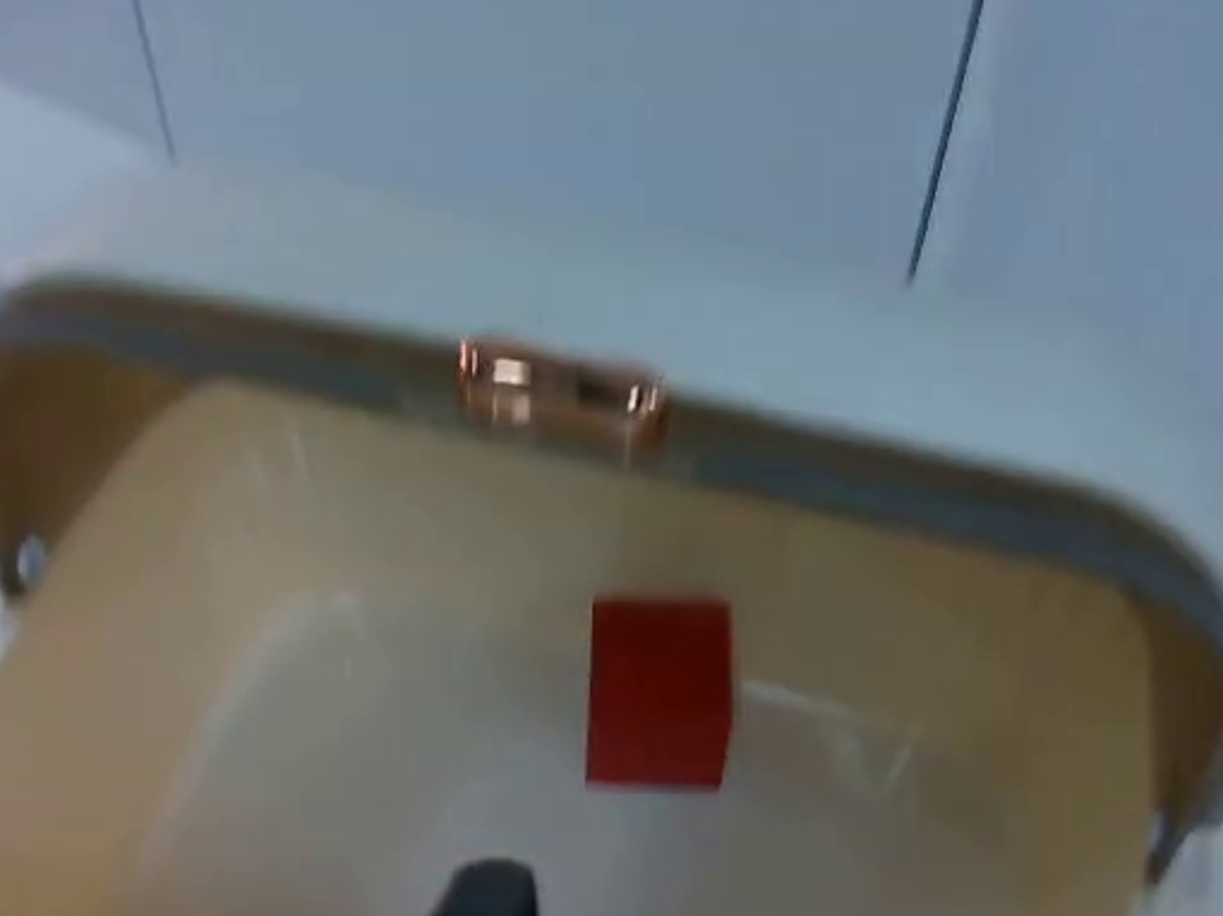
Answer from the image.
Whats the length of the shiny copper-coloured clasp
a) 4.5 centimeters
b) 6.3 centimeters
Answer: a)
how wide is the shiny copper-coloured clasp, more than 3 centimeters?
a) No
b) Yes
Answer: a)
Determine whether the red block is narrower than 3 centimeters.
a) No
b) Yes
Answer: a)
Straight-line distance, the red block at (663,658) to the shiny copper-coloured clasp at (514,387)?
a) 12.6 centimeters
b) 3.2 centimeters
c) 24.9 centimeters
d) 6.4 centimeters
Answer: c)
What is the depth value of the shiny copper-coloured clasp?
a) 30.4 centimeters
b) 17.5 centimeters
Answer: a)
